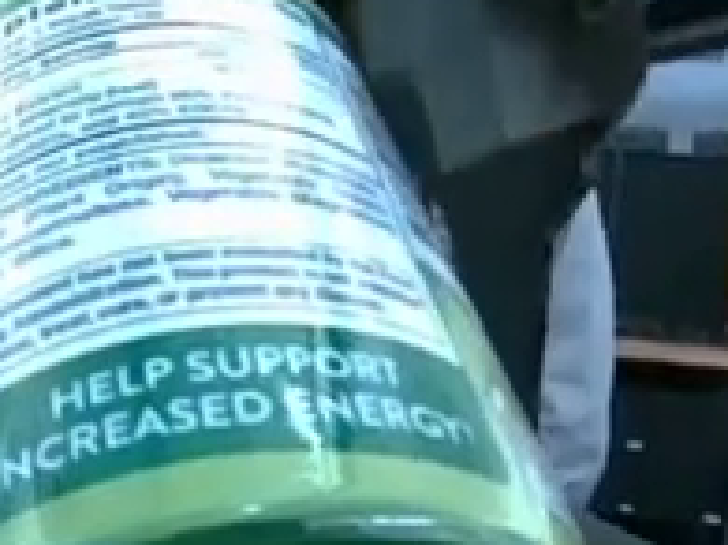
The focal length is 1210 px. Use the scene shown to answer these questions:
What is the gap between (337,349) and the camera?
0.082 m

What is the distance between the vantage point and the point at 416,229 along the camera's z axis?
10.3 cm

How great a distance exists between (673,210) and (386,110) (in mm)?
3852

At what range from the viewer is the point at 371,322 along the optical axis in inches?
3.37

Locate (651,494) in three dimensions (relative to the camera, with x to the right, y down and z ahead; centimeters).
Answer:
(81.8, 66.5, 387.1)

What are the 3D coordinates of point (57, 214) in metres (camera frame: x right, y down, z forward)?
(-0.023, -0.004, 0.090)

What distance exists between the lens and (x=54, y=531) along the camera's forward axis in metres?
0.069

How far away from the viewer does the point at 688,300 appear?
3859 millimetres

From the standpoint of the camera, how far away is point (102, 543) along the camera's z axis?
6.8 cm

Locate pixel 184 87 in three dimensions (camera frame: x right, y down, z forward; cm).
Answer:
(-1.5, -1.6, 10.2)

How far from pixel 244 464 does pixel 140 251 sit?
21 mm

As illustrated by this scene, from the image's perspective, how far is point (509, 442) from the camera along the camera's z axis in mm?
85

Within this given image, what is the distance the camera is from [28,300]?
84 mm

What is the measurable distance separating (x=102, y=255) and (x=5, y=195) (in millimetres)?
14

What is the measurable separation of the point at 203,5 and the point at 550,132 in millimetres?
77

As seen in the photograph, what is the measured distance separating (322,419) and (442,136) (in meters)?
0.064

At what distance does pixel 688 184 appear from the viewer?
12.736ft
